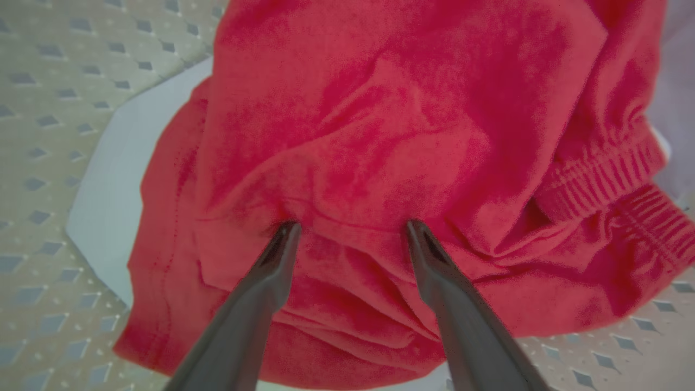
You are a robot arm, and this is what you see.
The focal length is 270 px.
Prompt: In this picture, how far from the camera is the point at <56, 154>, in centimetres? Just the number.
Response: 10.8

Prompt: In this picture, how far from the camera is the point at <58, 82>, in centimetres? Just the number.
Response: 9.6

Prompt: In this picture, how far from the camera is the point at <54, 73>, in centimetres? Just the number.
Response: 9.2

Prompt: In this picture, how far from the camera is the point at <54, 95>, in centimetres? Just the number.
Response: 9.7

Prompt: In this picture, how far from the camera is the point at <51, 150>, in centimetres? Just the number.
Response: 10.5

